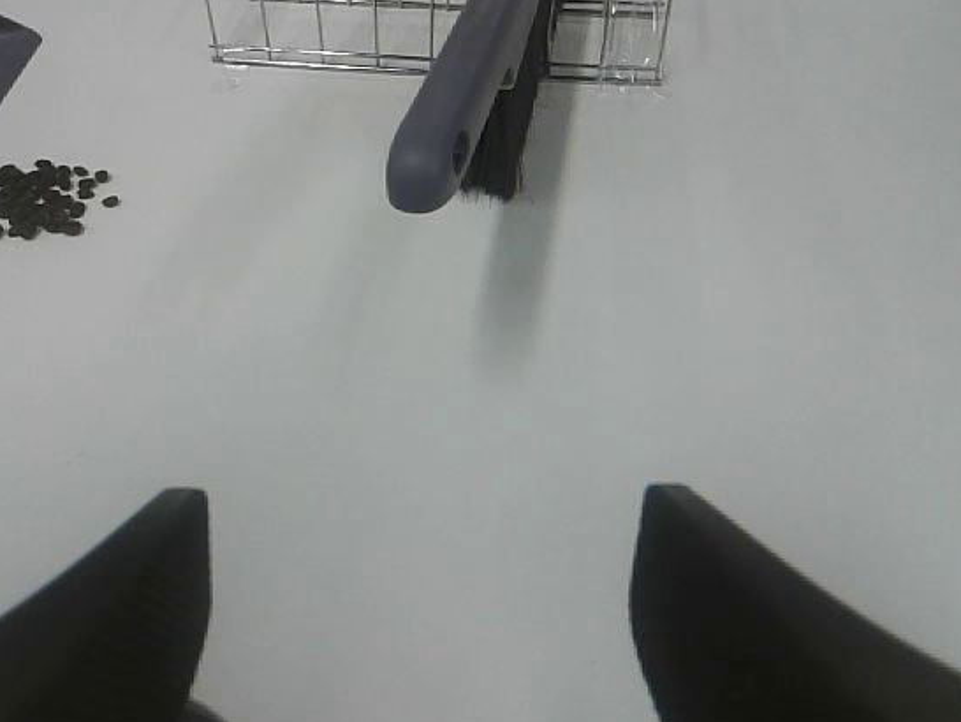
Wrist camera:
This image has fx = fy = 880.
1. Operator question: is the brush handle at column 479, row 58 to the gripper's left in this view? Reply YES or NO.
NO
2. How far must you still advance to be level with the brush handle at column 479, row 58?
Roughly 282 millimeters ahead of the tips.
